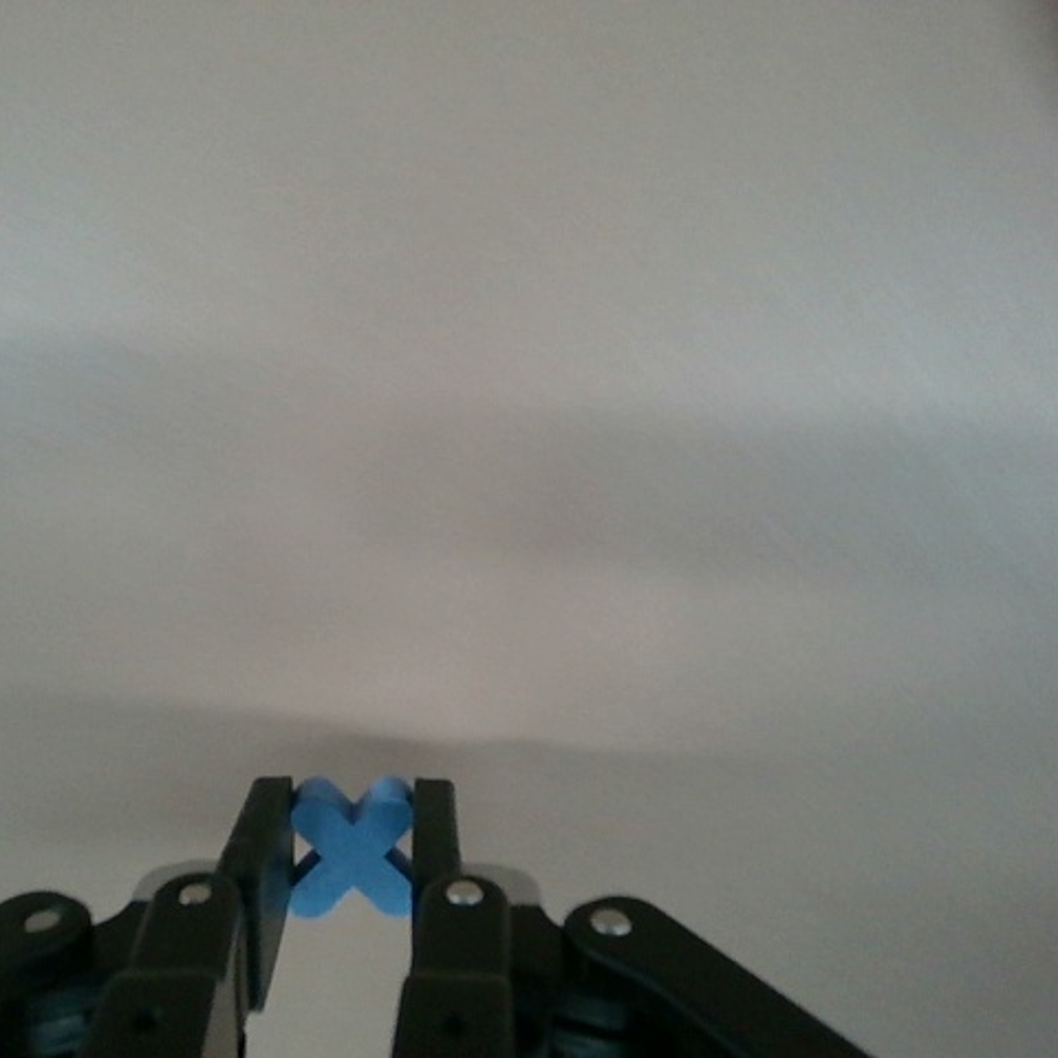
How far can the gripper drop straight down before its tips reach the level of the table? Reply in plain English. The drop is 0.026 m.
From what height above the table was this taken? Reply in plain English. The camera is at 0.179 m.
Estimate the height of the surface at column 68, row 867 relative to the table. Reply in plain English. It's 0.000 m up.
